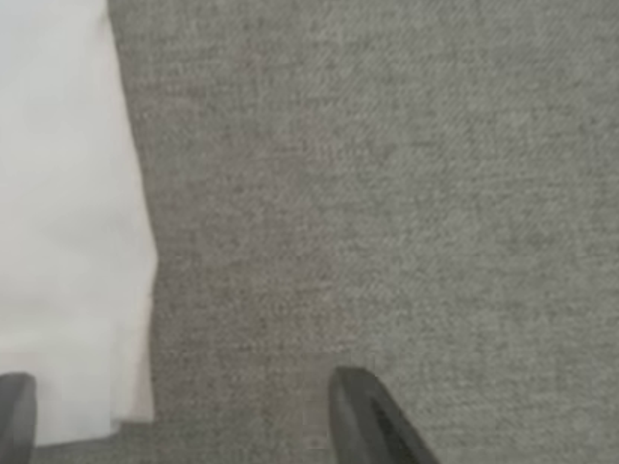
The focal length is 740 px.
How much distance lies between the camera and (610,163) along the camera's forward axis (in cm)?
13.0

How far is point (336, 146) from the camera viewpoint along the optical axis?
0.123 metres

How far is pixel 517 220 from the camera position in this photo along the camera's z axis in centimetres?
12.6

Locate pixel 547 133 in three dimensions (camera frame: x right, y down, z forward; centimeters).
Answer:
(3.8, -1.6, 12.9)

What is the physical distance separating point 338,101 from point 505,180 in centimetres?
3.0

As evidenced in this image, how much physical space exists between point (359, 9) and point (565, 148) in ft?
0.134

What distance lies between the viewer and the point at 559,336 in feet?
0.407

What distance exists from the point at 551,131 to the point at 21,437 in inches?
3.79

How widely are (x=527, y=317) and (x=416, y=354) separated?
1.9 cm

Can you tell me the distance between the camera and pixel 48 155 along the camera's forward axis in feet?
0.367

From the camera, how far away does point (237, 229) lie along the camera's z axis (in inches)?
4.64

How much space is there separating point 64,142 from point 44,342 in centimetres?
3.1

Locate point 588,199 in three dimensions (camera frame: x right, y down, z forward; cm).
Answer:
(4.5, -0.5, 12.9)

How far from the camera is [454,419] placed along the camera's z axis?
119 millimetres

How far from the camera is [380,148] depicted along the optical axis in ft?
0.407

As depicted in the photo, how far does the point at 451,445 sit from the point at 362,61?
64mm

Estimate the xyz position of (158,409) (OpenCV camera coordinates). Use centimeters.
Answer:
(-2.3, 2.8, 11.1)

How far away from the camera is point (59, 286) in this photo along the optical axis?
108 millimetres
